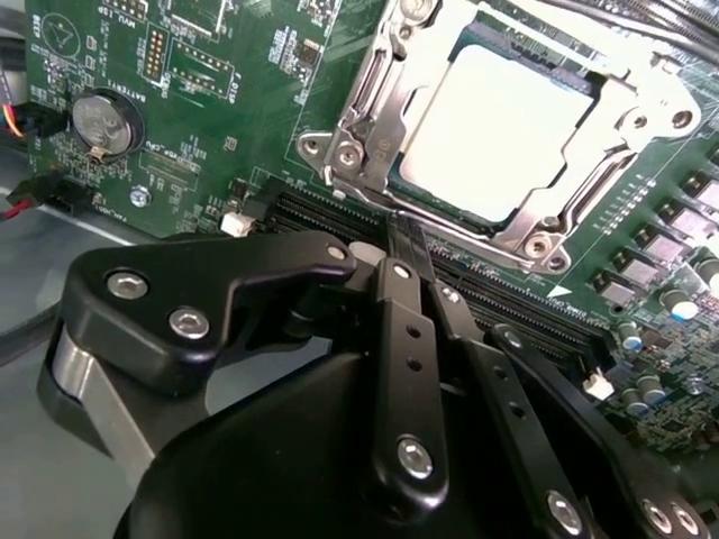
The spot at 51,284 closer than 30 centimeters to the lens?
yes
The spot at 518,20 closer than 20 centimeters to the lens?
yes
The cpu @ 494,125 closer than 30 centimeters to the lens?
yes
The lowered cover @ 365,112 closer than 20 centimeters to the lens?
yes
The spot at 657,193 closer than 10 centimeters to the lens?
no
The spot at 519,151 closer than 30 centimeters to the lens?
yes
